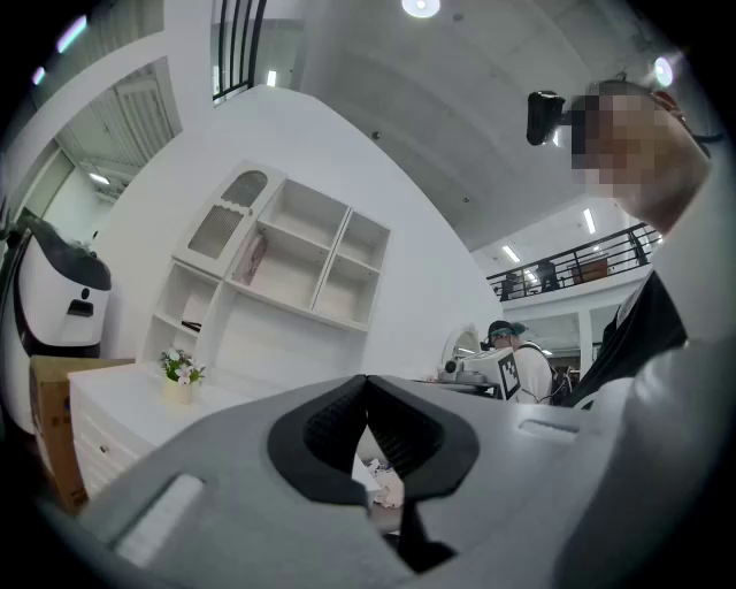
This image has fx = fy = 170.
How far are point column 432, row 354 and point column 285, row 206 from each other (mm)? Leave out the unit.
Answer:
1524
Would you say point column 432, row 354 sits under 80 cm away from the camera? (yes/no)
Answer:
No
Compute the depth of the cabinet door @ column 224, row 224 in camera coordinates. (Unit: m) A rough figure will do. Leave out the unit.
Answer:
0.65
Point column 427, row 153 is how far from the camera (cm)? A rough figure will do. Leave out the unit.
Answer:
350
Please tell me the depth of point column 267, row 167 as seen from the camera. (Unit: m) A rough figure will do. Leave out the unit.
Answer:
0.78
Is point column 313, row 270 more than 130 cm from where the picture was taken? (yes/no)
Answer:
No
